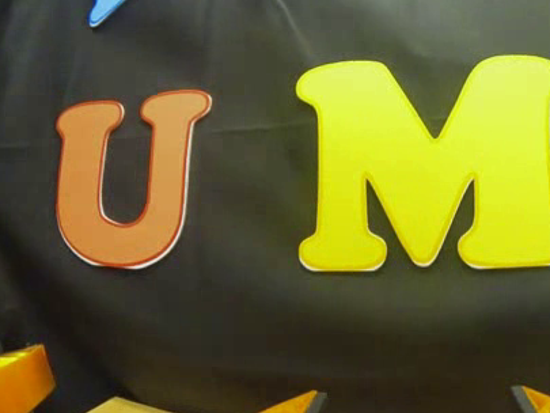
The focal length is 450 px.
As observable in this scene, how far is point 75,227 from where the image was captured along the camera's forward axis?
69.1 centimetres

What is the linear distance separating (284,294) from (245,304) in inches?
2.57

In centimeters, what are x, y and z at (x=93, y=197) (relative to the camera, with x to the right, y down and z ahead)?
(-31.0, -1.5, 68.2)

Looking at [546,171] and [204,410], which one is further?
[204,410]

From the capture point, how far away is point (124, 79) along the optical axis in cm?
68.7

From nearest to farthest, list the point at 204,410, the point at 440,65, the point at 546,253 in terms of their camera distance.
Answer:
the point at 546,253 < the point at 440,65 < the point at 204,410

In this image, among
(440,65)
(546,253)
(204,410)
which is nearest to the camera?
(546,253)

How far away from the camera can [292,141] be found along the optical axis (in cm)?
59.0

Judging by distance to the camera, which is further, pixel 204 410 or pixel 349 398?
pixel 204 410

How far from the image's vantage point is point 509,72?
1.580 ft

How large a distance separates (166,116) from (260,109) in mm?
155

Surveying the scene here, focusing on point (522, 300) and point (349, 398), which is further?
point (349, 398)

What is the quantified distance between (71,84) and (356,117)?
552mm

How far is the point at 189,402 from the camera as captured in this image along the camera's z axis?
704mm

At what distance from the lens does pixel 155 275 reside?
65.4 cm

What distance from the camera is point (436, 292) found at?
0.511 meters

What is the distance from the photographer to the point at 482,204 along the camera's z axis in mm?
486

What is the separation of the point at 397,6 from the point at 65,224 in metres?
0.662

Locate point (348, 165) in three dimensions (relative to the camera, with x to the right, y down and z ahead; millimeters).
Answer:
(94, -61, 554)

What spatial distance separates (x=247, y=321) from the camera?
0.609 metres

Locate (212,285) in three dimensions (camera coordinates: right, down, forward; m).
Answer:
(-0.096, 0.128, 0.624)

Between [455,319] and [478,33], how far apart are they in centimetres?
44.8

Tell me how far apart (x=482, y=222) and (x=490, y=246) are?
37mm
